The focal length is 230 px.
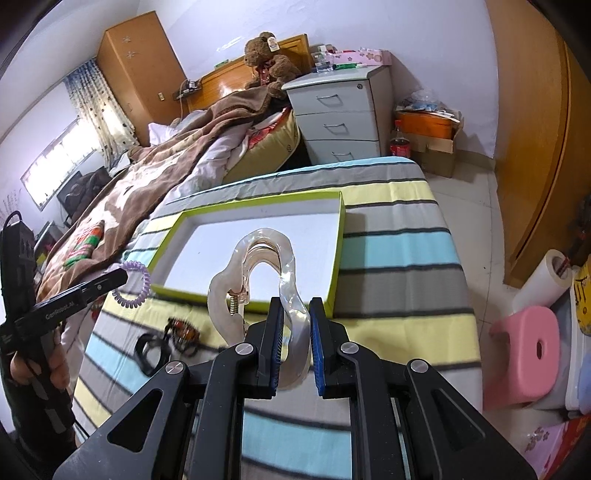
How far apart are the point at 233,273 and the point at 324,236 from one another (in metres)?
0.166

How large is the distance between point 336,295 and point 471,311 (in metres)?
0.138

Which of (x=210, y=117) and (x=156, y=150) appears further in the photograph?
(x=156, y=150)

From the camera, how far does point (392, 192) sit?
0.950ft

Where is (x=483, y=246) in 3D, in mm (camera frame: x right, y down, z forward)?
(753, -4, 671)

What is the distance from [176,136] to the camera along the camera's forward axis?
49.55 inches

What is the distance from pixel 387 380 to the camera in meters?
0.061

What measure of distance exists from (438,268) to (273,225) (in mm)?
218

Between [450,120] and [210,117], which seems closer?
[450,120]

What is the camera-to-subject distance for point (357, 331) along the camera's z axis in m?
0.189

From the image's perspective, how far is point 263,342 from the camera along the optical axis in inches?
3.11

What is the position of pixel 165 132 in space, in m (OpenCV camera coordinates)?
(-1.123, -1.011, 1.563)

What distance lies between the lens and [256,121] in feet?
3.194

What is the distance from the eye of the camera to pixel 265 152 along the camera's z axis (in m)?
0.928

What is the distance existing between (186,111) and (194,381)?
2474 mm

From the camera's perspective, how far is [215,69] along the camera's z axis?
134.4 centimetres

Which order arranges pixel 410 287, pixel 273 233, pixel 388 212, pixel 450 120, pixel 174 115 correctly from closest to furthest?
pixel 273 233 < pixel 410 287 < pixel 388 212 < pixel 450 120 < pixel 174 115
